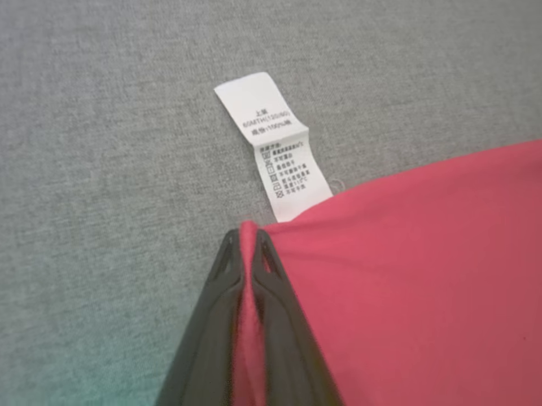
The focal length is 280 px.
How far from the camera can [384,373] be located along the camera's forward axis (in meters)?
0.10

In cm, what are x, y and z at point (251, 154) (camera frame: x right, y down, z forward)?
(-0.8, -1.8, 10.6)

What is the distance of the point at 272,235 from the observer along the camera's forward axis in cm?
10.1

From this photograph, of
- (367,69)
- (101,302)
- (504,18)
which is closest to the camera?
(101,302)

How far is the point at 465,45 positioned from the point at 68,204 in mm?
204

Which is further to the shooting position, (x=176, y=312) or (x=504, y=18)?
(x=504, y=18)

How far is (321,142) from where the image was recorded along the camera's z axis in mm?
116

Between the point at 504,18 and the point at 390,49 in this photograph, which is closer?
the point at 390,49

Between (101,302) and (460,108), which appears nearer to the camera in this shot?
(101,302)

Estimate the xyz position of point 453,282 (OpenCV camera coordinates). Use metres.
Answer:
(0.072, 0.031, 0.112)

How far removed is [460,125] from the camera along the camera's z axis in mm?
138

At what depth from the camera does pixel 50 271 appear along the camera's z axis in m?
0.08

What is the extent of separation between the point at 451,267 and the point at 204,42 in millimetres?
136

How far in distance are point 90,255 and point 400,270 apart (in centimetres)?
11.0

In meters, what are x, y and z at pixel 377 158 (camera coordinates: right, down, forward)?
(0.044, -0.018, 0.121)

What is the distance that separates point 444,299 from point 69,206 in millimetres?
140

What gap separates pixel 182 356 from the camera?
0.06 metres

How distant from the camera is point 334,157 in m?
0.12

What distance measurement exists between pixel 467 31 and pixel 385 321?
16.5 centimetres

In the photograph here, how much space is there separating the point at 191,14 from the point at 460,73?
0.14 m

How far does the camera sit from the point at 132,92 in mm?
101

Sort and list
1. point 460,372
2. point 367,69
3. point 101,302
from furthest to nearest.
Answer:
point 367,69
point 460,372
point 101,302

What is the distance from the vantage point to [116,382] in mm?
77
